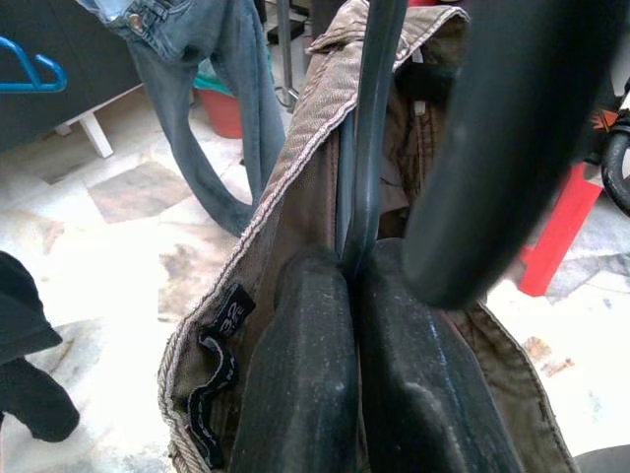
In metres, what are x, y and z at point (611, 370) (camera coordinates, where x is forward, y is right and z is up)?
(0.862, 0.658, -0.312)

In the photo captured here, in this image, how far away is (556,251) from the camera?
34.65 inches

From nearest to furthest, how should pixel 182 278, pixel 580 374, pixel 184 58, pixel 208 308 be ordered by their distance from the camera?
1. pixel 208 308
2. pixel 184 58
3. pixel 580 374
4. pixel 182 278

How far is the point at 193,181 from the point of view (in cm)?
99.2

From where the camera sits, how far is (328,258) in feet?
0.26

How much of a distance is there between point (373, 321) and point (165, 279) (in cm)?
104.7

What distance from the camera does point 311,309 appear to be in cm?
6.5

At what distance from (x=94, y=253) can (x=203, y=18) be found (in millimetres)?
762

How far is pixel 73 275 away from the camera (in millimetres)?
1035

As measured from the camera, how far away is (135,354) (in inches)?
35.48

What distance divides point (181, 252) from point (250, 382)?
42.64 inches

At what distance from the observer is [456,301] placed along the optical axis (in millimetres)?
64

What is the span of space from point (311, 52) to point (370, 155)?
120 mm

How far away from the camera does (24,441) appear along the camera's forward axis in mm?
787

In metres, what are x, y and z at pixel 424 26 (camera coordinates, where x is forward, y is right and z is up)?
(0.170, 0.047, 0.089)

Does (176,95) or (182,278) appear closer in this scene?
(176,95)

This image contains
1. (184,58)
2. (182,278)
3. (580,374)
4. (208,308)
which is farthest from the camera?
(182,278)

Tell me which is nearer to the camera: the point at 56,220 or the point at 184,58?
the point at 184,58

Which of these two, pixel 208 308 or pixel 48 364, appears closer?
pixel 208 308

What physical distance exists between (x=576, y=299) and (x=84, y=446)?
116.6 cm

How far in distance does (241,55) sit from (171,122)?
1.048 feet

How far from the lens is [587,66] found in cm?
4.0

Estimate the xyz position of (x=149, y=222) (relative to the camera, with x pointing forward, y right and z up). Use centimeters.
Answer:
(114.6, -48.9, 2.4)
